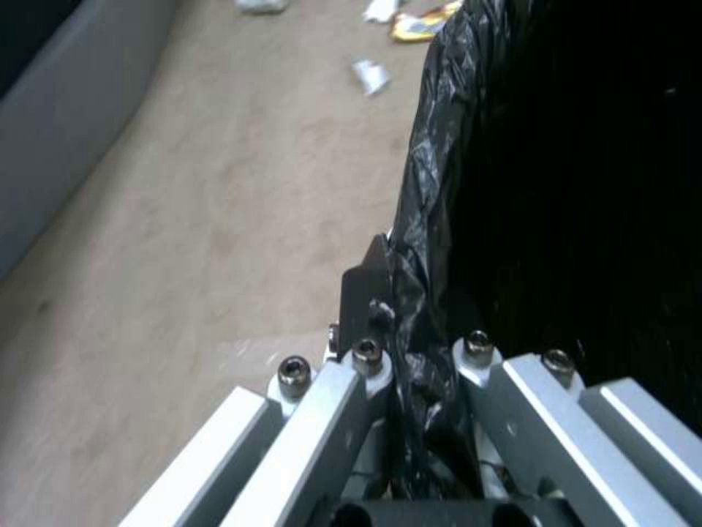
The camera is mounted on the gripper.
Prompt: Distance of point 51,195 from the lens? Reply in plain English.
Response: Point 51,195 sits 0.712 m from the camera.

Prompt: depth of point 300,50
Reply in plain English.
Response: The image puts point 300,50 at a depth of 0.867 m.

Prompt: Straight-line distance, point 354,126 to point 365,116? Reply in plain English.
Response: The distance separating point 354,126 and point 365,116 is roughly 0.029 m.

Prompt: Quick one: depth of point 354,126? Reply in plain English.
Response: The camera is separated from point 354,126 by 0.695 m.

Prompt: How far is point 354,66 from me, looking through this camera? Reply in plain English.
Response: The camera sees point 354,66 at a depth of 0.788 m.

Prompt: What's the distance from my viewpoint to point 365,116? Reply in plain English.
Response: Point 365,116 has a depth from the camera of 0.702 m.

